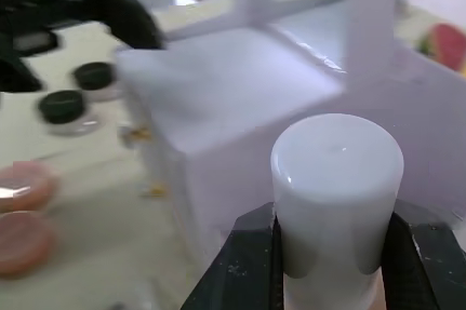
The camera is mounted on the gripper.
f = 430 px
Looking at the picture, what's the actual width of the round black-lidded compact near (65, 110) (cm)? Return JSON.
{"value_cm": 4.7}
